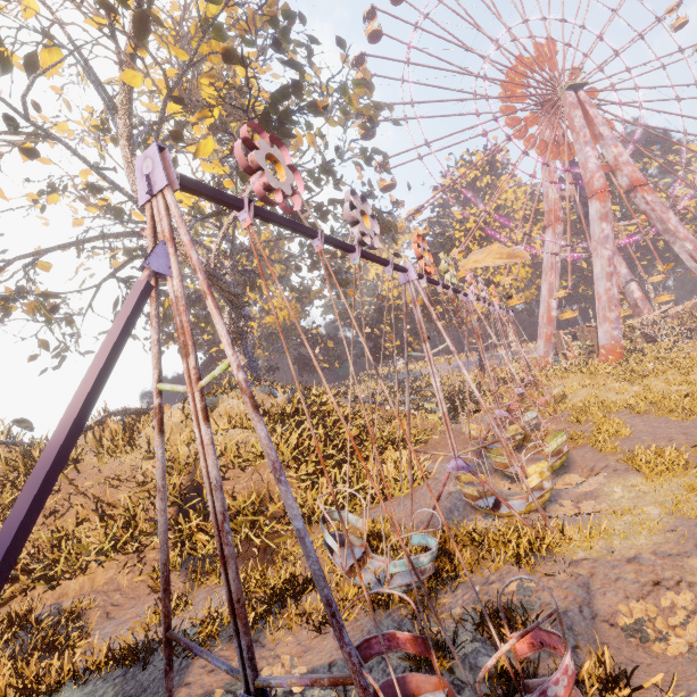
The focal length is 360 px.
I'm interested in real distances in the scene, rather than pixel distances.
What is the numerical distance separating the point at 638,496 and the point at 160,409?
10.3m

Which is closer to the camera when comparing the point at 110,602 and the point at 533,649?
the point at 533,649

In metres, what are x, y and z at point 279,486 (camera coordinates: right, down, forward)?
(-0.48, 0.95, 2.52)

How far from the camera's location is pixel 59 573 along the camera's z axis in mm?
10407

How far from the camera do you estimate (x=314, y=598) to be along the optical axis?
7.05m

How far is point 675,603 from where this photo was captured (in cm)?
523

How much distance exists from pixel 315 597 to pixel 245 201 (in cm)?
714

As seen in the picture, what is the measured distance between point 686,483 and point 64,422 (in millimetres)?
10773

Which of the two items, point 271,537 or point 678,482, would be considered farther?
point 271,537

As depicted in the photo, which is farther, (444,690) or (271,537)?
(271,537)

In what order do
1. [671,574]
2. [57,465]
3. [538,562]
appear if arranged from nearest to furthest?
[57,465] < [671,574] < [538,562]

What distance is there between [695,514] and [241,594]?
8400mm

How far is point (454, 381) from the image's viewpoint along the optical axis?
47609 millimetres

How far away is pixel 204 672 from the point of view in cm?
577

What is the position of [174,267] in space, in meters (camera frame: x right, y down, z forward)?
(-1.47, -0.68, 3.04)

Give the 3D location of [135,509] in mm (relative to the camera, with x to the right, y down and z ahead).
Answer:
(-6697, 5063, 11448)

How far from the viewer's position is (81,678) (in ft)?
18.5

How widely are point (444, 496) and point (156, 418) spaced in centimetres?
1001

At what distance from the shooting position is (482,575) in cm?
671

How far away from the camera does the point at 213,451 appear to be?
2.90 m

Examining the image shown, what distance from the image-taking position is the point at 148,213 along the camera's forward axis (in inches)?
126

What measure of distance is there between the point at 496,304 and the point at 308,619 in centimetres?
1620

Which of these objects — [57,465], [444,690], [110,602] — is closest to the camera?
[57,465]
